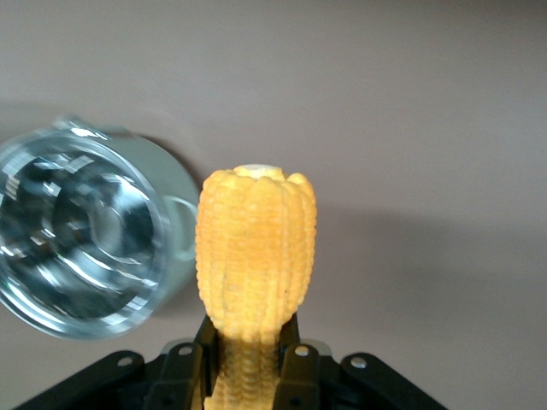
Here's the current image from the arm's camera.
Check which of the corn seen at column 254, row 261 and the pot seen at column 81, row 239 is farther from the camera.
A: the corn
B: the pot
B
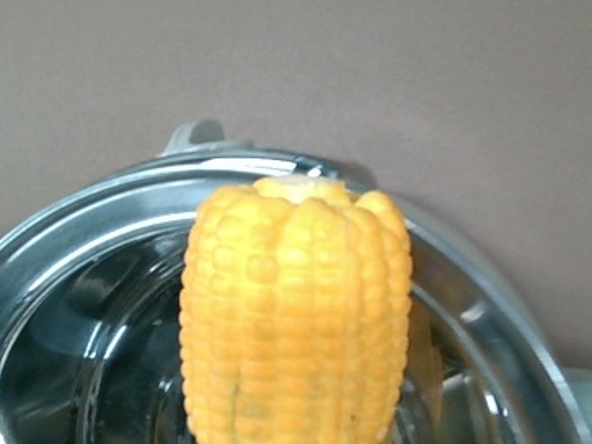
Check which of point column 227, row 144 and the corn seen at column 292, row 368 is farther from the camera.
A: the corn seen at column 292, row 368
B: point column 227, row 144
B
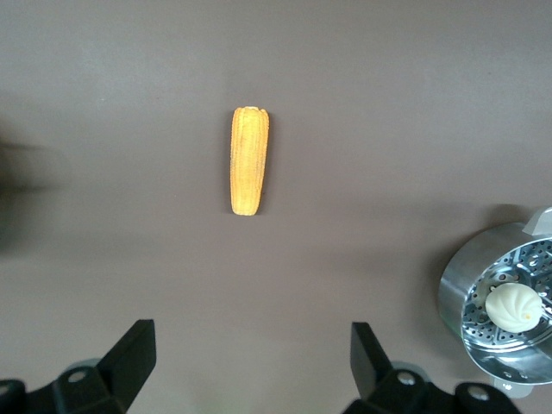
Check which of point column 448, row 60 and point column 87, row 287 is farther from the camera.
A: point column 448, row 60
B: point column 87, row 287
B
